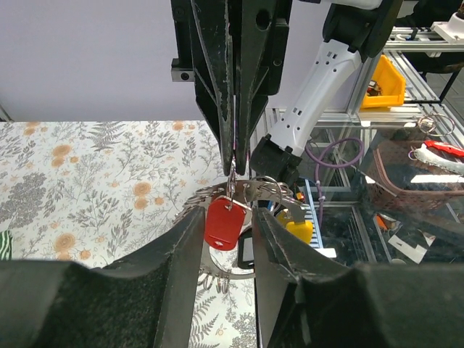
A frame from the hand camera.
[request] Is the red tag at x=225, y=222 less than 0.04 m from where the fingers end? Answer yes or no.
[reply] yes
